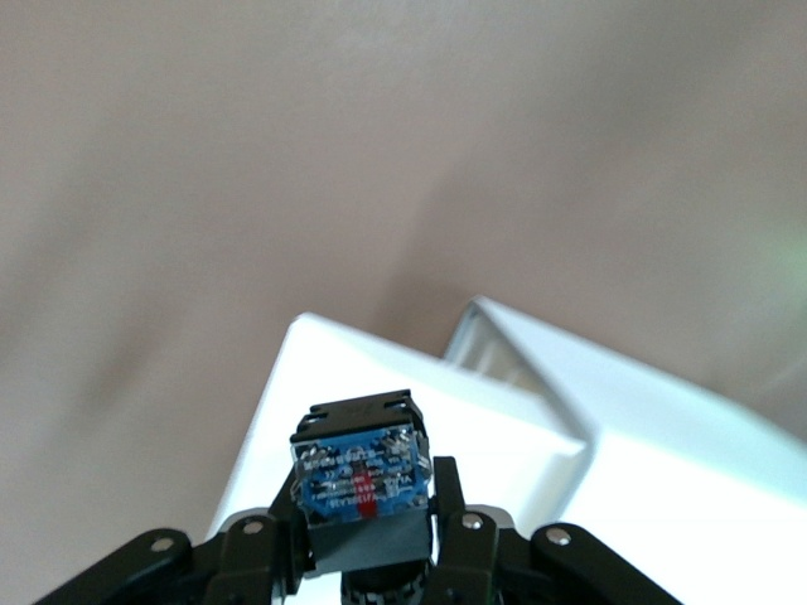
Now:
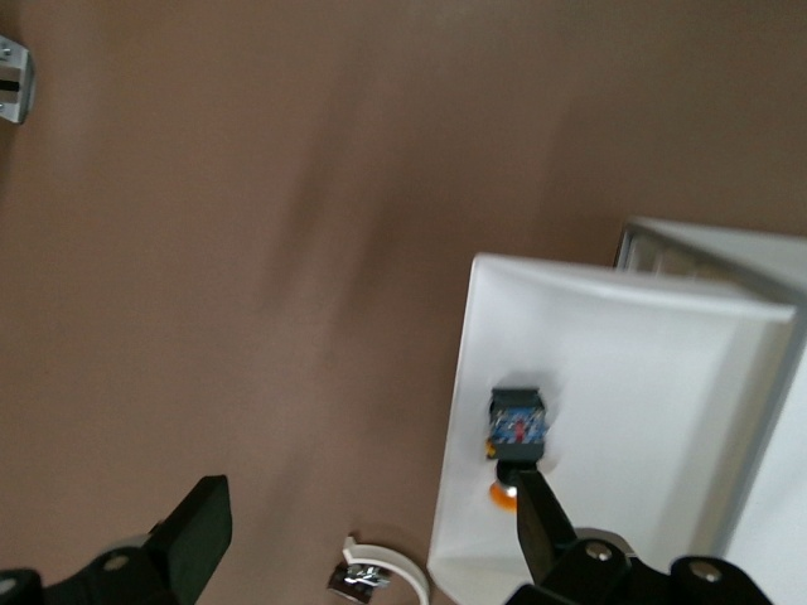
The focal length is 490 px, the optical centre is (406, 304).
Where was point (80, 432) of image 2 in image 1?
out of view
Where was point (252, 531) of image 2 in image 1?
out of view
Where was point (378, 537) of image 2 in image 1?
hidden
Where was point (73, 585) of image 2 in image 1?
on the gripper
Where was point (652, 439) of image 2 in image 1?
hidden
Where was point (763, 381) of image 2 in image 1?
[542, 504]
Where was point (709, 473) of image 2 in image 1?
hidden
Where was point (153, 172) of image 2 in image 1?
out of view
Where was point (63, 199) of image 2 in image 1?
out of view
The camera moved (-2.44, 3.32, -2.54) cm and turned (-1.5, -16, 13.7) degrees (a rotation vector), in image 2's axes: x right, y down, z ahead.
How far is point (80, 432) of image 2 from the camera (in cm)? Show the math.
Match in image 1: out of view, so can't triangulate
Depth by eye ~ 66.2 cm
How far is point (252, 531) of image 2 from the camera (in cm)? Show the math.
Match in image 1: out of view, so can't triangulate
Depth by eye ~ 69.0 cm
